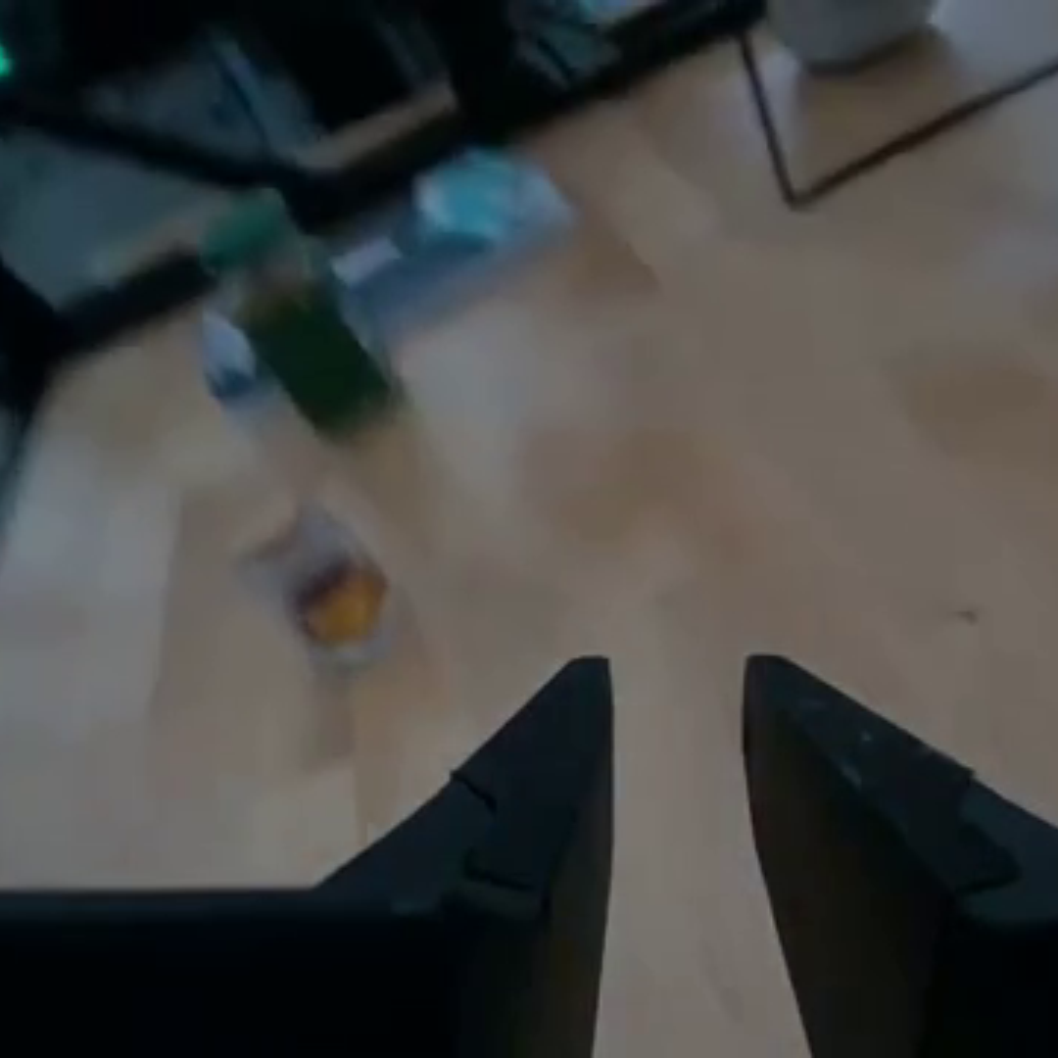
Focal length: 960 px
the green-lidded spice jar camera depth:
40.1 centimeters
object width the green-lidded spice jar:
4.5 centimeters
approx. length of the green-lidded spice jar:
10.3 centimeters
